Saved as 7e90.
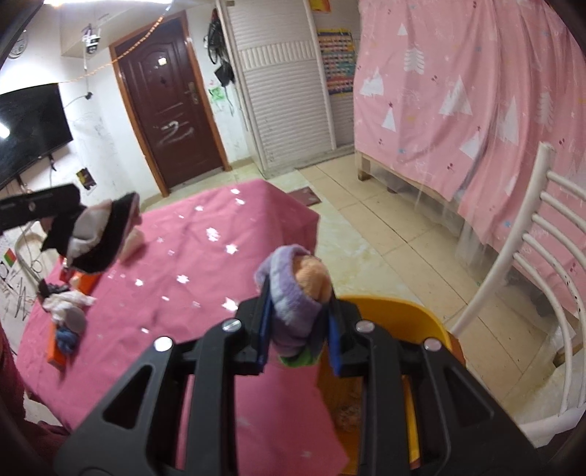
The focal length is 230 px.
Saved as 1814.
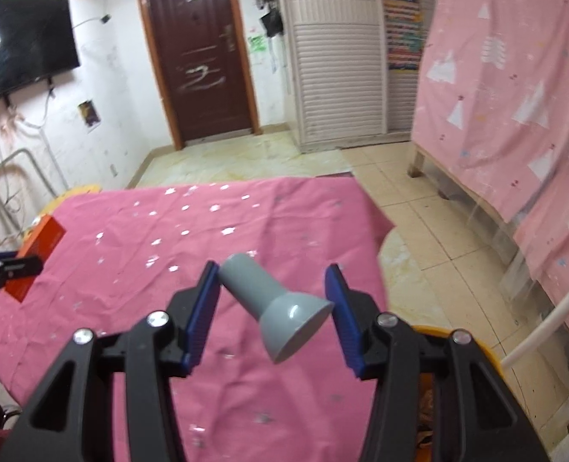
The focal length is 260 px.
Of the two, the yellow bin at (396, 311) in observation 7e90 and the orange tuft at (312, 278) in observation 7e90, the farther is the yellow bin.
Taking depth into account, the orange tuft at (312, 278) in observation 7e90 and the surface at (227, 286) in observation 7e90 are 13.2 cm apart.
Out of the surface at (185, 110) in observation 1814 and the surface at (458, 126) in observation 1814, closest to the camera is the surface at (458, 126) in observation 1814.
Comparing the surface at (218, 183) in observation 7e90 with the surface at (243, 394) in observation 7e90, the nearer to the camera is the surface at (243, 394) in observation 7e90.
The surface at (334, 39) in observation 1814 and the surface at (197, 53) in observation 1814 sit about 127.0 cm from each other.
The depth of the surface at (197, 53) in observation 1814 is 190.1 cm.
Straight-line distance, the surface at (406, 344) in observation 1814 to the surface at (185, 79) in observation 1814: 263.4 cm.
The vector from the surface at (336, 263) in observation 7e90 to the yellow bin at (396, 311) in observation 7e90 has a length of 90.4 cm.
